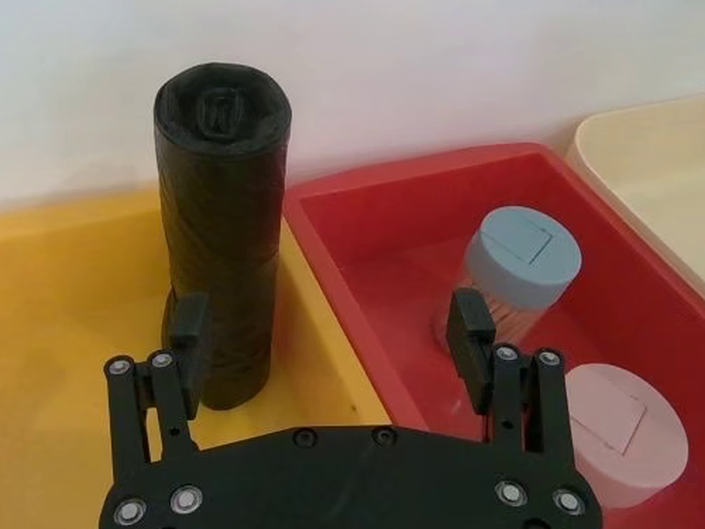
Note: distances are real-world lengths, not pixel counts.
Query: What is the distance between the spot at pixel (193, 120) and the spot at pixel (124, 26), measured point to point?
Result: 6.4 cm
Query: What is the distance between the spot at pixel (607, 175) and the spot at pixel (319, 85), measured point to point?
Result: 27.6 cm
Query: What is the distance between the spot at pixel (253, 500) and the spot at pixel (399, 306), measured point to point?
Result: 24.9 cm
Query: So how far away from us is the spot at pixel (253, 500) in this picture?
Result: 10.4 cm
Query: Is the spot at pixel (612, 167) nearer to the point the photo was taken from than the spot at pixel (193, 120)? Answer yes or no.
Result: No
